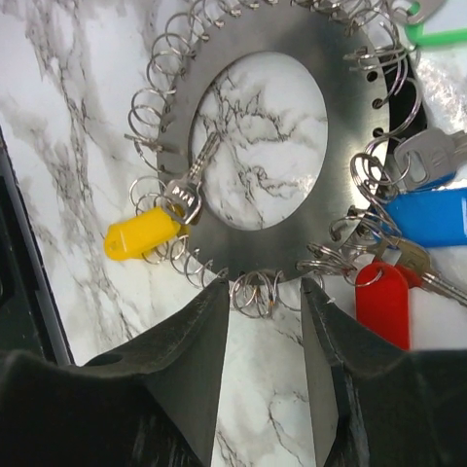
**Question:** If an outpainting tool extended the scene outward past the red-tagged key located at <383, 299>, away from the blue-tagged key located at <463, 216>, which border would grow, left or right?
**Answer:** left

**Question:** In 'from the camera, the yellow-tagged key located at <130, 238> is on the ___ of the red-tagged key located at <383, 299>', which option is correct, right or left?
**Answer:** left

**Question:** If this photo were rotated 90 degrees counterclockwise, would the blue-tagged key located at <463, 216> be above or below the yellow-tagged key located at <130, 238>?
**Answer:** above

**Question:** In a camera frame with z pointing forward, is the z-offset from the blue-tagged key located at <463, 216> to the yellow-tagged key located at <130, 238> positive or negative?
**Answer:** positive

